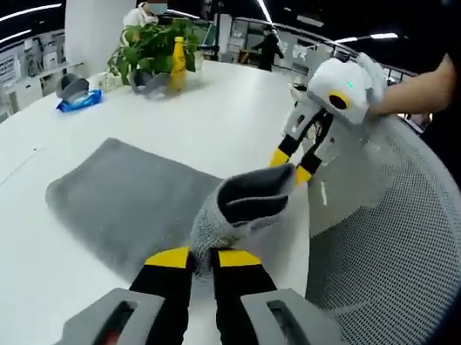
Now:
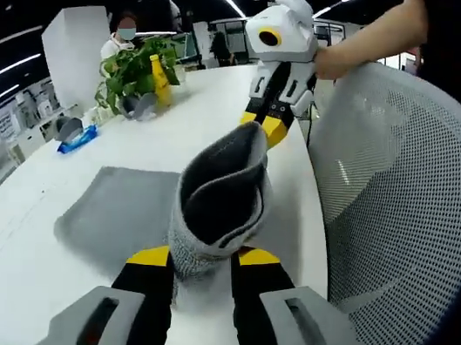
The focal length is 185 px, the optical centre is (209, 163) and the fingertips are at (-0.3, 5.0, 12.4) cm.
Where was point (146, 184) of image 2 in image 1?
[154, 169]
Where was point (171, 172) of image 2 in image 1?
[179, 163]
